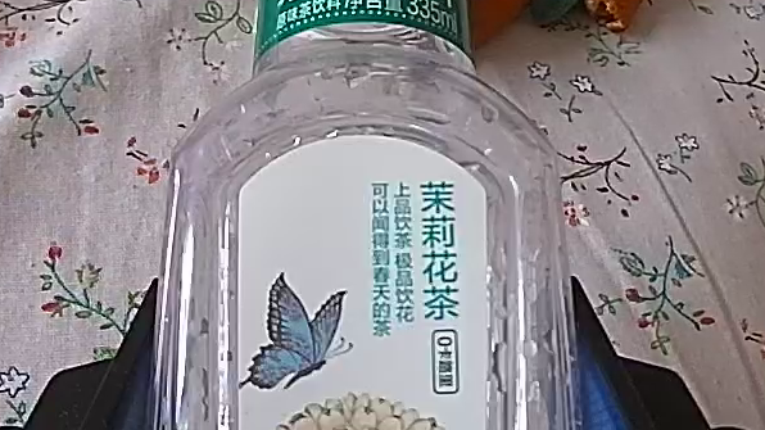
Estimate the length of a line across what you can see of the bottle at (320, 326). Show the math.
Real span ≈ 5.2 cm
Endpoints: (159, 325), (570, 329)
Span in the image = √((570 − 159)² + (329 − 325)²) = 411 px
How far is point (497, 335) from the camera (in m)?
0.091
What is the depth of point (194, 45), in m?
0.286
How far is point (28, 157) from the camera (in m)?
0.244
